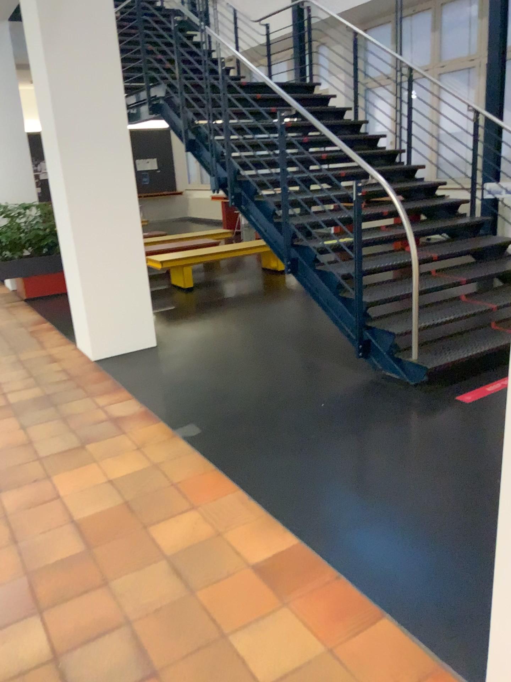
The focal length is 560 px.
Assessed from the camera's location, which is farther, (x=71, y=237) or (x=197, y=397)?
(x=71, y=237)

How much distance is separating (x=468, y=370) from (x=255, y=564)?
2.47 meters

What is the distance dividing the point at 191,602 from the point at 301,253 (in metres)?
3.20

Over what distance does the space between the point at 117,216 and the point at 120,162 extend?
1.41 feet

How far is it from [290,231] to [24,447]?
2664 mm

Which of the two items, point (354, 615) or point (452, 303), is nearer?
point (354, 615)

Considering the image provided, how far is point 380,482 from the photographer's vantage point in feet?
8.98

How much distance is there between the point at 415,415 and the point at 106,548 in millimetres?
1969

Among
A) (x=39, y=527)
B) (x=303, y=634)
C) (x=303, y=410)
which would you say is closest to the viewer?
(x=303, y=634)

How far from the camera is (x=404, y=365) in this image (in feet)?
13.1

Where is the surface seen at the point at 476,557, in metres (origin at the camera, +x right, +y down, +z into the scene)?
(0.86, 0.86, 2.18)

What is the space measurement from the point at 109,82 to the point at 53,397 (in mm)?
2454

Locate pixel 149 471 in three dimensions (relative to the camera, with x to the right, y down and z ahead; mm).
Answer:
(-555, 728, 2975)

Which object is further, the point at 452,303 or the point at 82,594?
the point at 452,303

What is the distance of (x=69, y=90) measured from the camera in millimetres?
4375

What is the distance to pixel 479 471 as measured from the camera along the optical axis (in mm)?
2756

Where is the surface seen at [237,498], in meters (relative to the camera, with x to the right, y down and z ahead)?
(-0.08, 0.79, 2.69)

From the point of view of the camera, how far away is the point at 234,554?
2.30 metres

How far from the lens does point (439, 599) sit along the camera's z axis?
1.99m

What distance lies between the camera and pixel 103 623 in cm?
197

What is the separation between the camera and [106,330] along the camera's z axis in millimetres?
4863

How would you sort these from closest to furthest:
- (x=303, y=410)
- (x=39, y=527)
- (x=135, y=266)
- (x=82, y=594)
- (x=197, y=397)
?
(x=82, y=594) → (x=39, y=527) → (x=303, y=410) → (x=197, y=397) → (x=135, y=266)

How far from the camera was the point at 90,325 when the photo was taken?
188 inches
